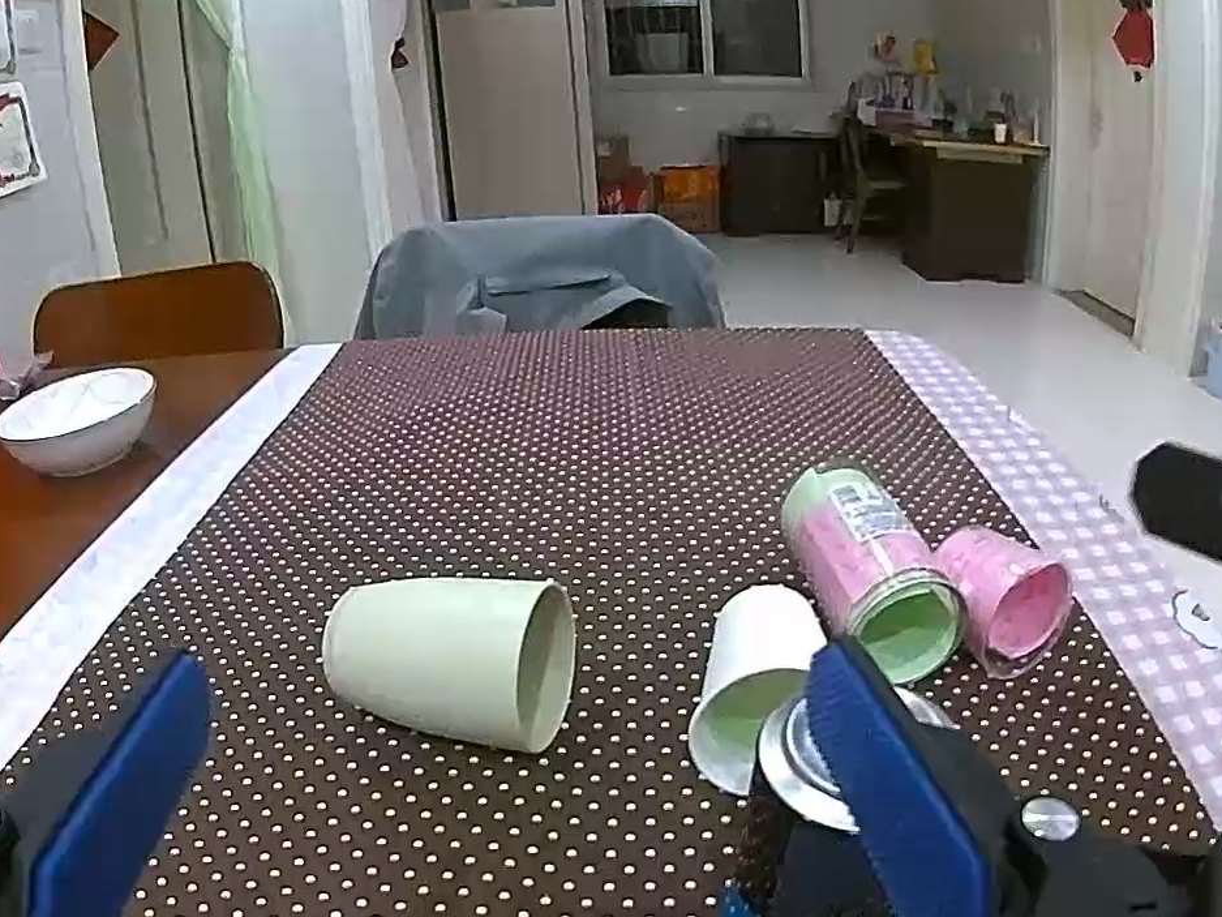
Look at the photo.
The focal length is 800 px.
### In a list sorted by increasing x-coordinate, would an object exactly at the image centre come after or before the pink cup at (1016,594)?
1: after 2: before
2

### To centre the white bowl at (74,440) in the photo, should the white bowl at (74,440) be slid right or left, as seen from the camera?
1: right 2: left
1

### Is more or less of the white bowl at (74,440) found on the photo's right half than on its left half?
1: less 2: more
1

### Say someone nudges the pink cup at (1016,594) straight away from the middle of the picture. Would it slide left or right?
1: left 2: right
2

